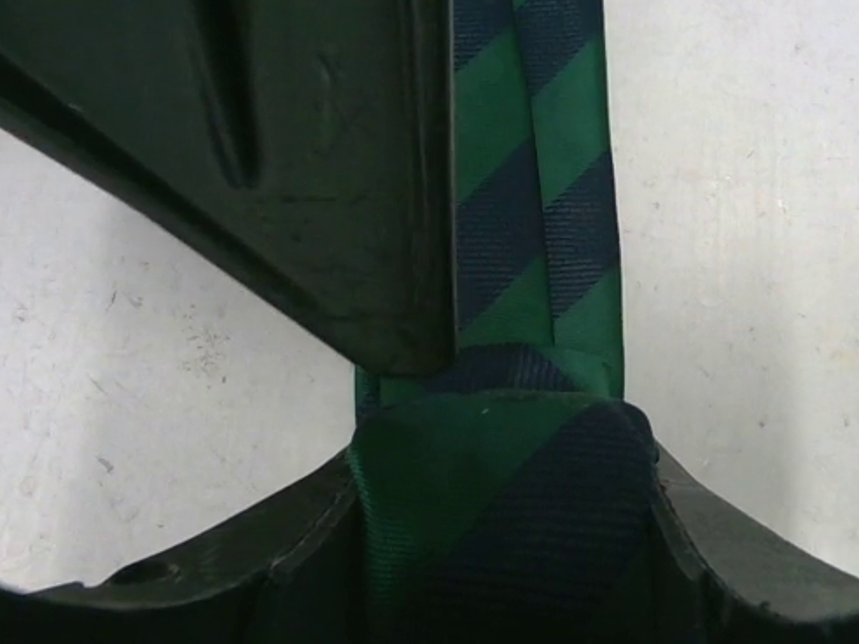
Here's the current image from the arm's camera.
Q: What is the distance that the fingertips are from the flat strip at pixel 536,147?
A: 6.3 centimetres
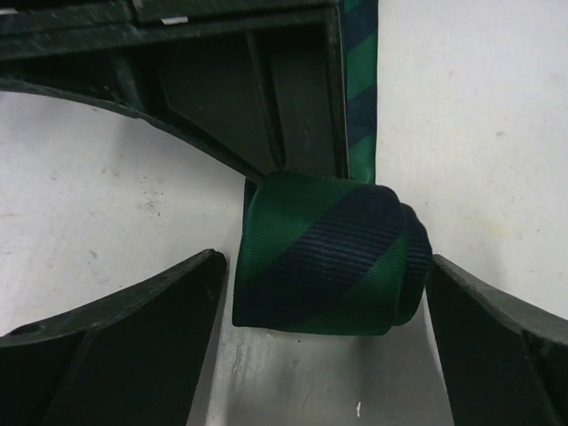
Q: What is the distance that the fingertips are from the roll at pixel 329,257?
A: 4.3 centimetres
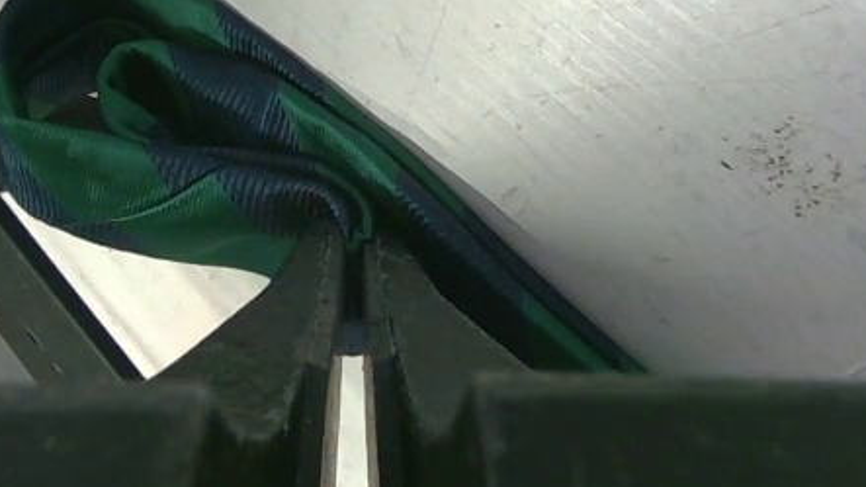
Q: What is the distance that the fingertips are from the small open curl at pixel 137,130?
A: 4.4 centimetres
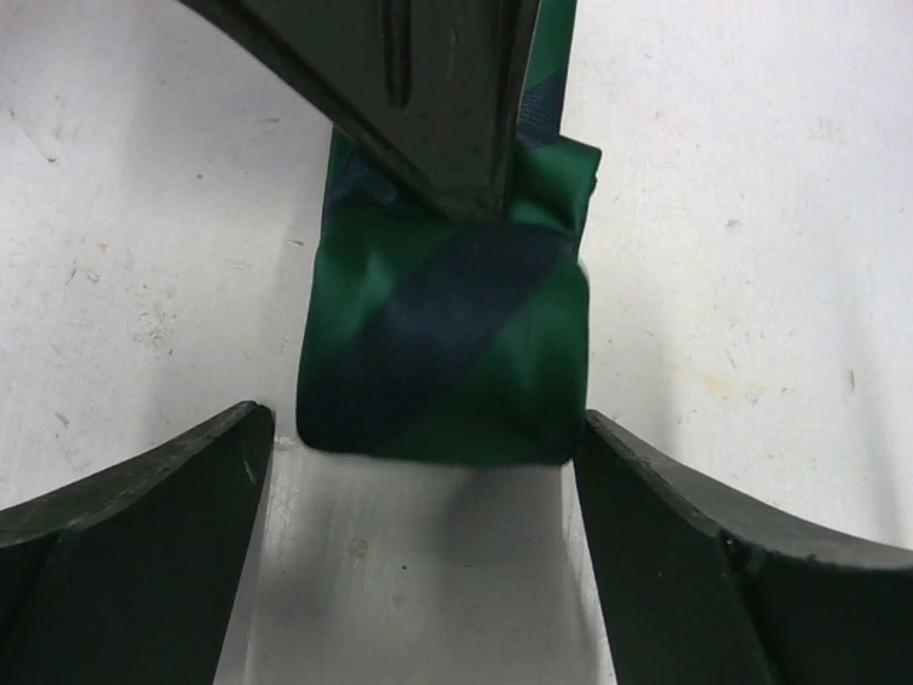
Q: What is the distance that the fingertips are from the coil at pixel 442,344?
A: 3.5 centimetres
